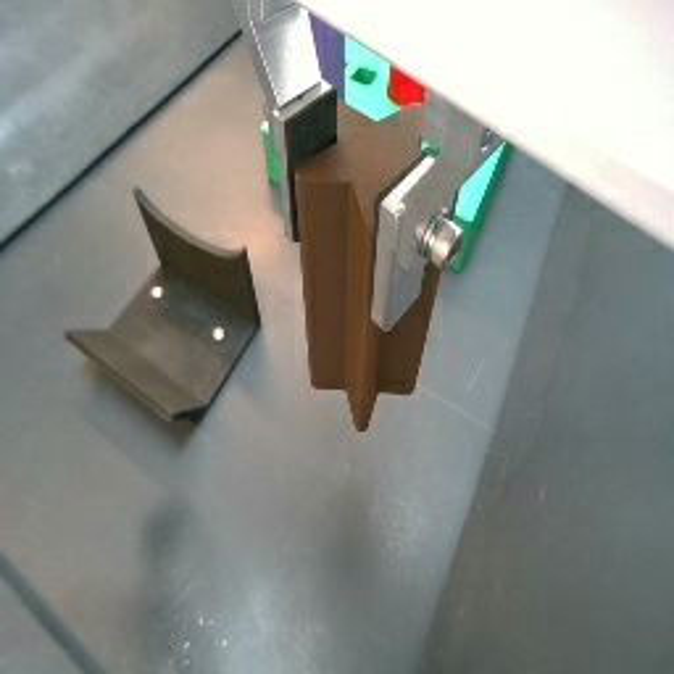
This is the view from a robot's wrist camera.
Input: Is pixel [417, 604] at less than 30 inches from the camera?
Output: yes
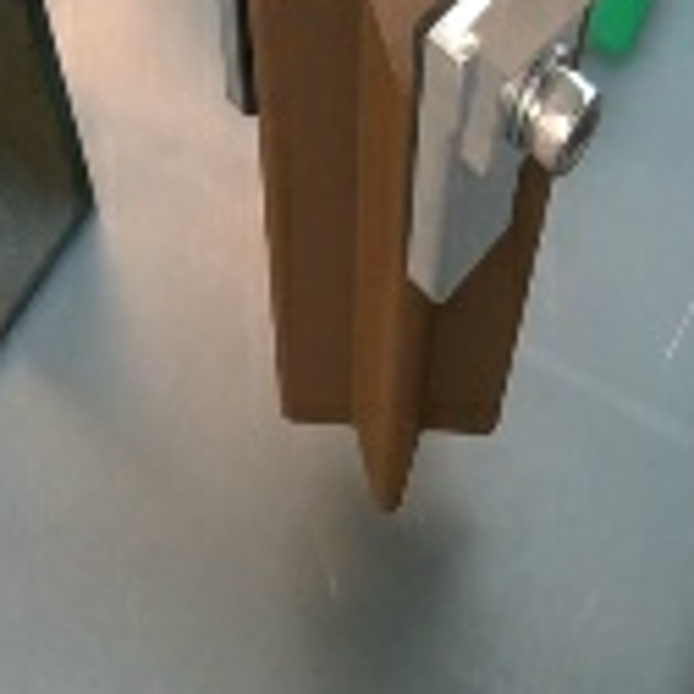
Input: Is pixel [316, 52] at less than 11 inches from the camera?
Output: yes
